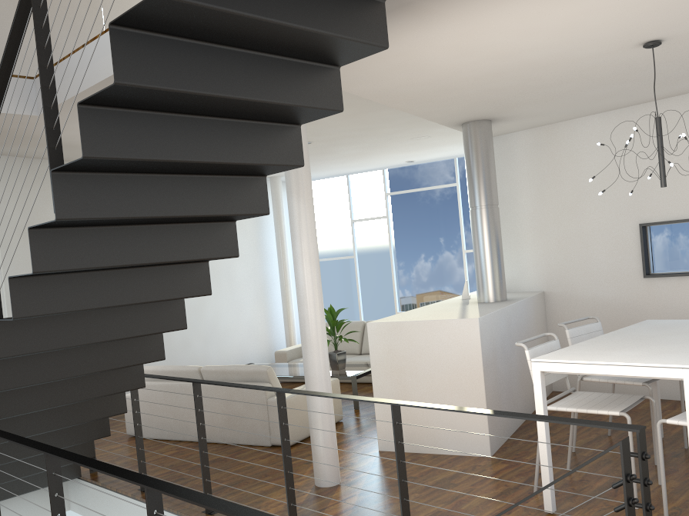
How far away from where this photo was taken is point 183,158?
235 cm

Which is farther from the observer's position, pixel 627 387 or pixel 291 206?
pixel 627 387

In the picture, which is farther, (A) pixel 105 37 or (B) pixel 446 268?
(B) pixel 446 268

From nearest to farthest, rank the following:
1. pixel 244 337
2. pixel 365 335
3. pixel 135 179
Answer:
pixel 135 179
pixel 365 335
pixel 244 337

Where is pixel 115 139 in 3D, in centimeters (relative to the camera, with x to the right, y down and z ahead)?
(-73, -38, 218)

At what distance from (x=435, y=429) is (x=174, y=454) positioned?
1.90 m

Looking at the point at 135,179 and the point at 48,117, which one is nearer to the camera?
the point at 48,117

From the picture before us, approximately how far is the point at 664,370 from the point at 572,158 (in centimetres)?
304

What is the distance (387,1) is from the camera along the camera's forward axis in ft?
8.32

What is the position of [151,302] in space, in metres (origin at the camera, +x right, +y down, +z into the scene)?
(-0.86, 0.20, 3.04)

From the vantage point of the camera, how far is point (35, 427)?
11.7ft

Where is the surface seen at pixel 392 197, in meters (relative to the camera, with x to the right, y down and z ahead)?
(0.65, -0.81, 9.15)

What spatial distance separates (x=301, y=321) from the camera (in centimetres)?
384

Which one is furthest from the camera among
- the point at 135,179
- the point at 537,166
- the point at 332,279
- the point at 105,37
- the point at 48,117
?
the point at 332,279

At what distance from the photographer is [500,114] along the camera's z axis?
4967mm

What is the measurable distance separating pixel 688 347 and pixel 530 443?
1.49m

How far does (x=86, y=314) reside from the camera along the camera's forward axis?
3.07 meters

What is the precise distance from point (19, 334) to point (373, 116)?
3.50 metres

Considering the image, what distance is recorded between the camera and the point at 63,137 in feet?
17.2

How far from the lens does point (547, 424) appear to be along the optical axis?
10.3 ft

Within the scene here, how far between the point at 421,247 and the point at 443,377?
488cm

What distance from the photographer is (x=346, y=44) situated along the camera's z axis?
91.4 inches

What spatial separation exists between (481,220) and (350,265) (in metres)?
4.52
